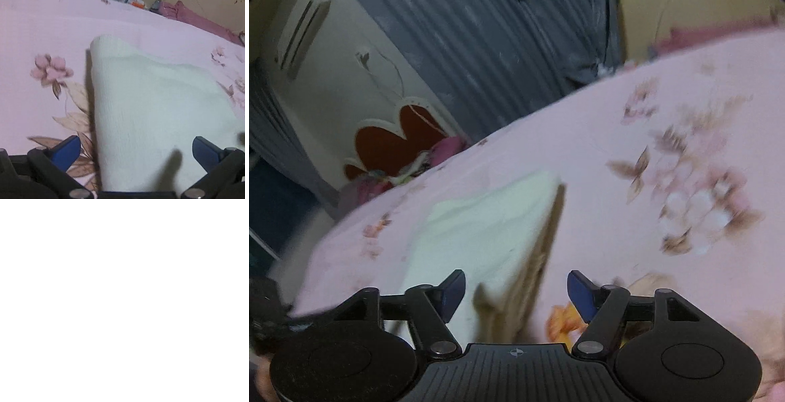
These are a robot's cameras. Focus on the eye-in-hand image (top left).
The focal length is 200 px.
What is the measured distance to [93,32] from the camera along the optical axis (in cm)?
28.0

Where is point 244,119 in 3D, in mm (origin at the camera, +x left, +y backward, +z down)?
(-223, -307, 39)

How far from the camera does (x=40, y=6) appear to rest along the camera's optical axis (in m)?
0.27

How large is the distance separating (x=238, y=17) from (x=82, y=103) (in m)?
2.06

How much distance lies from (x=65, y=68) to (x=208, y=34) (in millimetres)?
442

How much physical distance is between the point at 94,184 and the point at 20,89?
109 mm

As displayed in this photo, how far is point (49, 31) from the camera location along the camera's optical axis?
23.9 cm

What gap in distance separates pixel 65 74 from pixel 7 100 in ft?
0.23

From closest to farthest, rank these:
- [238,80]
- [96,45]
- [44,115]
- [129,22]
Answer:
[44,115] < [96,45] < [129,22] < [238,80]

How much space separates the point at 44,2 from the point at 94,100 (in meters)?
0.21

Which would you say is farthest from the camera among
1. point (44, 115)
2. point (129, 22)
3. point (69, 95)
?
point (129, 22)

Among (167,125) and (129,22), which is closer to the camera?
(167,125)

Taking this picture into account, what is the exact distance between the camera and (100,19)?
0.31 meters

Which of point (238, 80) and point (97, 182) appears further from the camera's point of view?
point (238, 80)

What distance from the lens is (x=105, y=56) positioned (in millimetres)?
228

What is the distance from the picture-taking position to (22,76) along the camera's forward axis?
0.18m

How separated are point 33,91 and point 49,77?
0.03 m

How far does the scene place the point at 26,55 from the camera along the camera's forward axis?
0.20 metres

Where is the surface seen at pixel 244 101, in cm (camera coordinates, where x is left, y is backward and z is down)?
(-25.1, -34.5, 0.7)

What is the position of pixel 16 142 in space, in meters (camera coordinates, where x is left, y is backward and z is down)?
(0.085, -0.137, 0.034)

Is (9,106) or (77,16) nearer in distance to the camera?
(9,106)

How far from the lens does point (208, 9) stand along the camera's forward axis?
1523 millimetres

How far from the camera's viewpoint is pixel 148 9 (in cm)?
143.5
